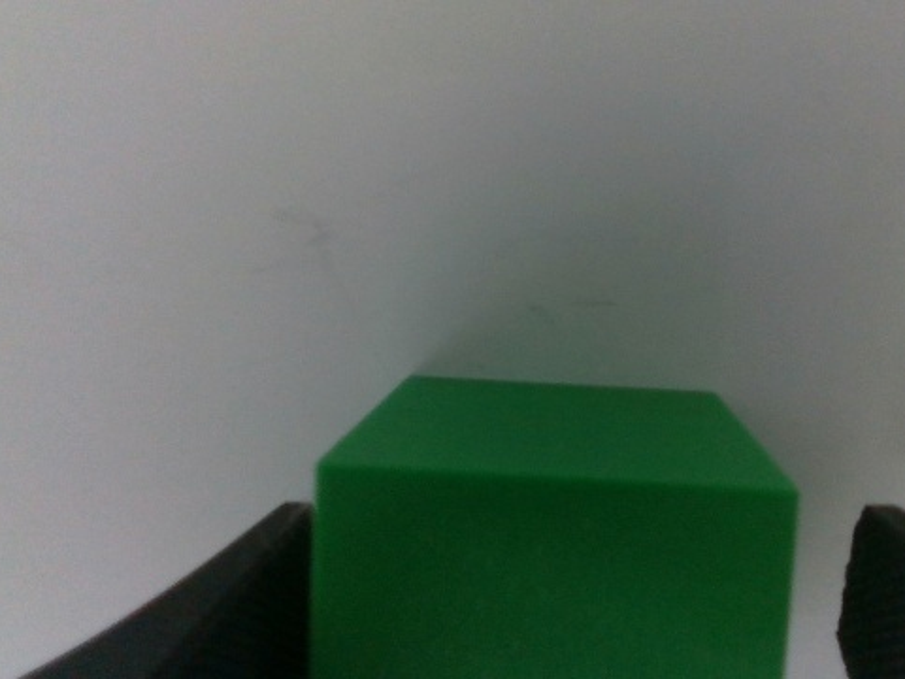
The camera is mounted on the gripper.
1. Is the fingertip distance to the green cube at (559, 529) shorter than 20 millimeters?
No.
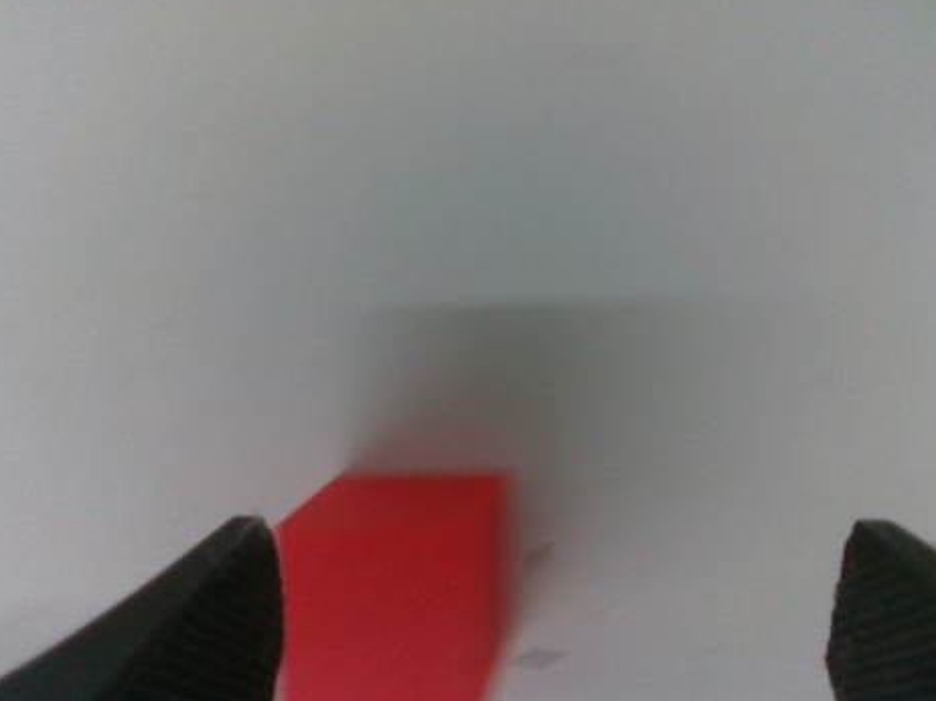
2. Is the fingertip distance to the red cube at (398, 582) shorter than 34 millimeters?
No.
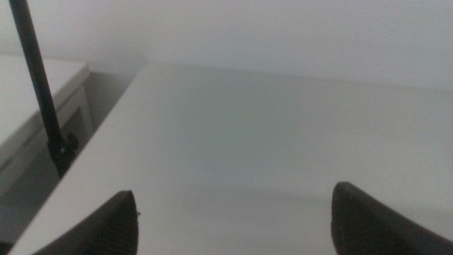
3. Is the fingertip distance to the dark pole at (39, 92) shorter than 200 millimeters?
No.
